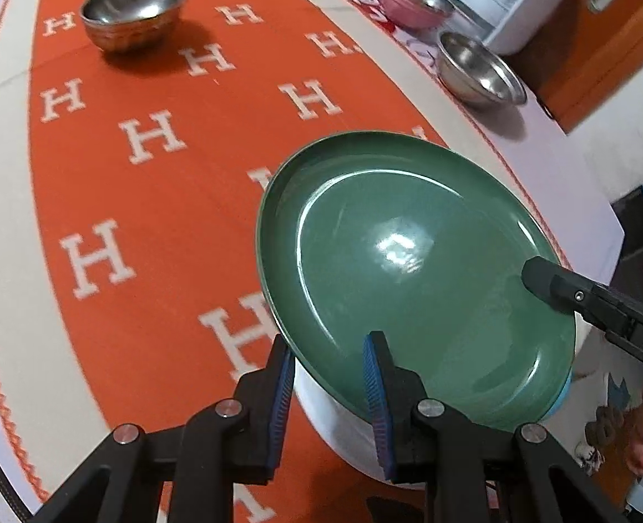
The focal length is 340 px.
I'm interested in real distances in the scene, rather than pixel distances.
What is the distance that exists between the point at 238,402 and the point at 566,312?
0.618 feet

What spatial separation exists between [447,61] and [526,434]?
1.311ft

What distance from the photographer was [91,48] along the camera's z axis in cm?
24.9

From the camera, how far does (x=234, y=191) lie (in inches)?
9.41

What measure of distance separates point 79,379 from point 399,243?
20.3 centimetres

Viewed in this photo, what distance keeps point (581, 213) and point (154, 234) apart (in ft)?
1.743

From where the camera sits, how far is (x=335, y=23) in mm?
370

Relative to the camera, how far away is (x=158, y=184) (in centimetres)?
22.3

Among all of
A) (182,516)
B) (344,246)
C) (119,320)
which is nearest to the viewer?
(182,516)

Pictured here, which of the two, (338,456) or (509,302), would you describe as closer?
(509,302)

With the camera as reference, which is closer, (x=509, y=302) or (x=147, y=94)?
(x=509, y=302)

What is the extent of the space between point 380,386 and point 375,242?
83 mm

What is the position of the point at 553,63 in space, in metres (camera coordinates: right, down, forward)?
(0.431, -0.367, 0.446)

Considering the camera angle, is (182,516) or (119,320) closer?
(182,516)

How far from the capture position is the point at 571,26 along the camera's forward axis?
0.378m

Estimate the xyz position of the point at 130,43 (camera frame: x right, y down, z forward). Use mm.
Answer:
(-177, -200, 230)

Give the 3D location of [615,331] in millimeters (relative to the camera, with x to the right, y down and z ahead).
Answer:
(126, 30, 104)

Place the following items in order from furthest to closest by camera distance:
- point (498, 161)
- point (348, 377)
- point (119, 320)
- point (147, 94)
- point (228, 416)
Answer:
1. point (498, 161)
2. point (147, 94)
3. point (119, 320)
4. point (348, 377)
5. point (228, 416)

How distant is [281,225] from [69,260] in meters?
0.157

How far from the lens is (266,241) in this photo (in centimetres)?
13.8

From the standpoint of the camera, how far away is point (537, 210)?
348 mm

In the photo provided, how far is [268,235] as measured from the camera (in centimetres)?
14.1

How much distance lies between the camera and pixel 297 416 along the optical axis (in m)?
0.196
